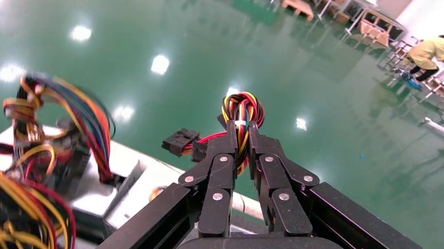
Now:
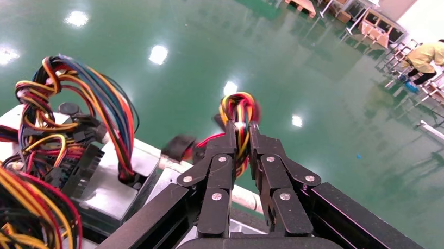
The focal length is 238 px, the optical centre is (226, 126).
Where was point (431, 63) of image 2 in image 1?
[433, 59]
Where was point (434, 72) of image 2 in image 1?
[436, 69]
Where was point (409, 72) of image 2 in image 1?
[411, 70]
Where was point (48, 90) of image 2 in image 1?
moved
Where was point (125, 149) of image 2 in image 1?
moved
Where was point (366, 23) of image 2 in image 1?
[364, 22]
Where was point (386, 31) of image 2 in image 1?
[386, 30]
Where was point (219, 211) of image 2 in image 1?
on the gripper
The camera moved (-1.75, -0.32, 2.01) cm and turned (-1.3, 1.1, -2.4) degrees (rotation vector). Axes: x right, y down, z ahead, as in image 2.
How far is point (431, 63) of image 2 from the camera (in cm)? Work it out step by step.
In image 1: (433, 59)
Lens distortion: small
Without the rotation = (433, 59) rotated by (1.3, -1.1, 2.4) degrees = (429, 63)
Disparity in x = 429 - 431 = -2 px, too small to triangulate
Depth ≈ 380.2 cm
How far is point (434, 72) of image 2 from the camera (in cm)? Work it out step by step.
In image 1: (436, 69)
Lens distortion: small
Without the rotation = (436, 69) rotated by (1.3, -1.1, 2.4) degrees = (431, 73)
Disparity in x = 431 - 434 = -3 px, too small to triangulate
Depth ≈ 377.1 cm
